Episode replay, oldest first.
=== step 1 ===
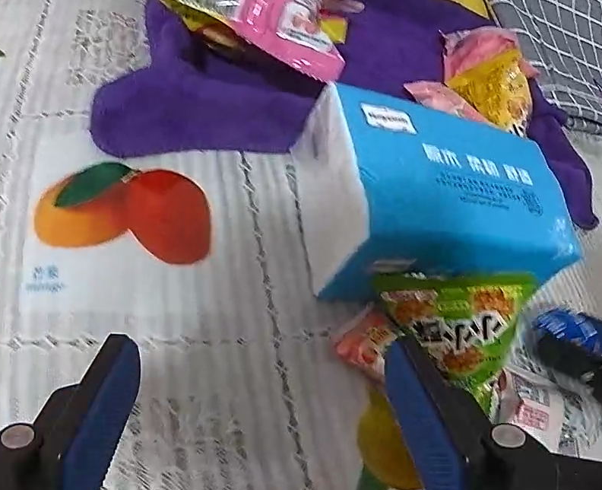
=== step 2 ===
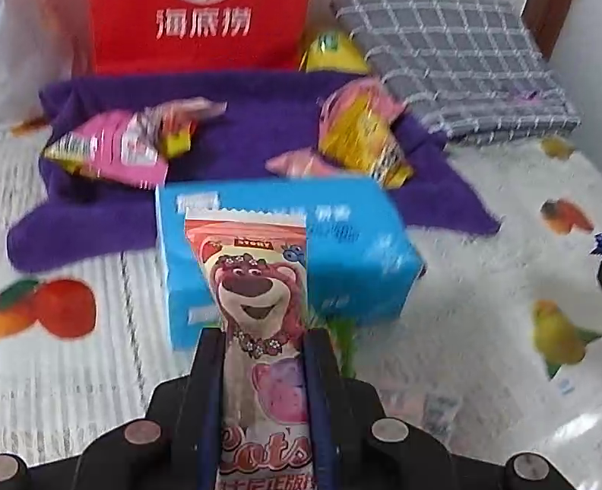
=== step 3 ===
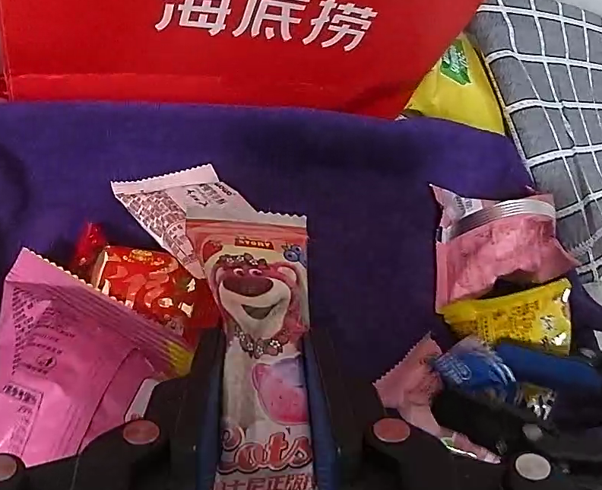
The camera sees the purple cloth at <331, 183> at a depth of 26 cm.
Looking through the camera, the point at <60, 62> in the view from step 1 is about 23 cm away.
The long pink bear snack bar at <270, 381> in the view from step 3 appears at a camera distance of 10 cm.
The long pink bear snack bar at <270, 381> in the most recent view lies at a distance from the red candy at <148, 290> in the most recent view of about 8 cm.
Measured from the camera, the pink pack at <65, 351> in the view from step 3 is 12 cm away.
